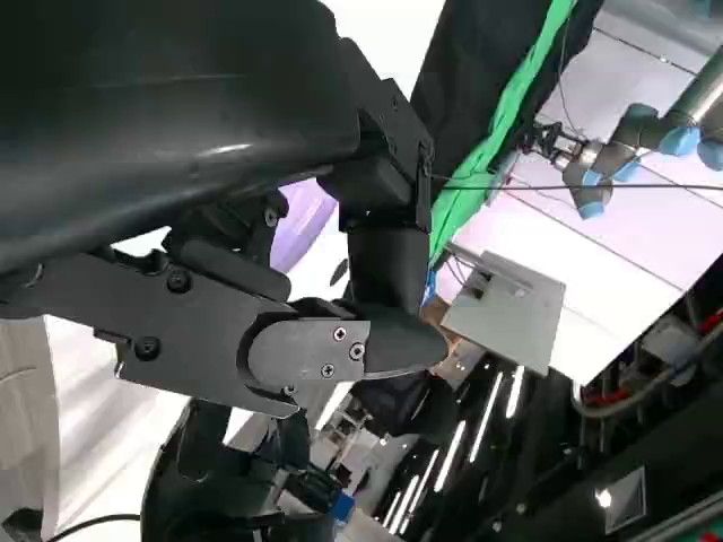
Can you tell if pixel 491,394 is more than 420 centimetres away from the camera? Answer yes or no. Yes
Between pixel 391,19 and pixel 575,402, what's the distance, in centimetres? The distance is about 501 centimetres.
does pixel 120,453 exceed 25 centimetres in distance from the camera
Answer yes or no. Yes
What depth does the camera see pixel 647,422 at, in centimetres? Pixel 647,422 sits about 392 centimetres away.
